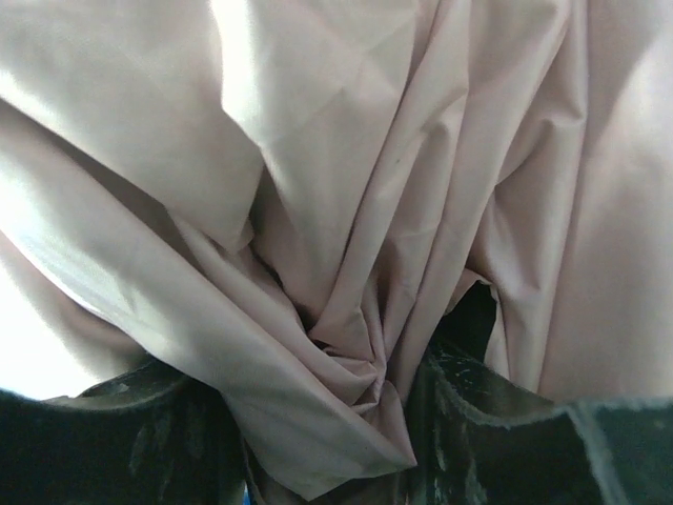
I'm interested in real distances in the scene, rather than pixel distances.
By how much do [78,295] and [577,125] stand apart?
0.105 m

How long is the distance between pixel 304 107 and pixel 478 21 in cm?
4.2

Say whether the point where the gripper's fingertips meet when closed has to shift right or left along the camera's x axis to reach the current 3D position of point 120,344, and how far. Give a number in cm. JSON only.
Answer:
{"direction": "left", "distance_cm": 4.2}

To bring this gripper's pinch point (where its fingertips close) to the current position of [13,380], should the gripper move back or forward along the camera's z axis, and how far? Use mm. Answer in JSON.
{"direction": "forward", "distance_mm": 150}

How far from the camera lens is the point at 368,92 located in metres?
0.080

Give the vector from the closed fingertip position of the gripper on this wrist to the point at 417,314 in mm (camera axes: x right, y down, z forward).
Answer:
(19, -5, -52)

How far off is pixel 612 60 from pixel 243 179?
0.276 feet

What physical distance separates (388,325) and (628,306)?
5.5cm

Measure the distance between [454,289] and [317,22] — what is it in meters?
0.062

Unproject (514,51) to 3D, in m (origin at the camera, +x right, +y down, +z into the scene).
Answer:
(0.036, -0.041, 0.090)

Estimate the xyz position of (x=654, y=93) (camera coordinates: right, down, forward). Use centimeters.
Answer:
(6.8, -3.4, 9.5)

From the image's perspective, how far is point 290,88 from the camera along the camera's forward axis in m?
0.075

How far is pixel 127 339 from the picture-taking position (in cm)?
9.3

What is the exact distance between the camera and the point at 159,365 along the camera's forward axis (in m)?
0.088

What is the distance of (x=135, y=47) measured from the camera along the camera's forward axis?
0.244 feet

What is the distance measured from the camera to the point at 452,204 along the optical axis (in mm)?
93

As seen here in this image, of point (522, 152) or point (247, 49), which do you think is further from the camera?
point (522, 152)

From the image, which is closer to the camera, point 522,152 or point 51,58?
point 51,58

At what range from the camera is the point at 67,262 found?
76 millimetres

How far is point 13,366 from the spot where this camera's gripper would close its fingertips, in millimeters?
263

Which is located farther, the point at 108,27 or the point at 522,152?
the point at 522,152

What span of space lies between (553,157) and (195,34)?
0.247 ft

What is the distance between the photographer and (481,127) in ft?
0.298

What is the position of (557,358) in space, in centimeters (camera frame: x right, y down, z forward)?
(5.4, 2.6, 10.8)

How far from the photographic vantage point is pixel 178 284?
3.04 inches
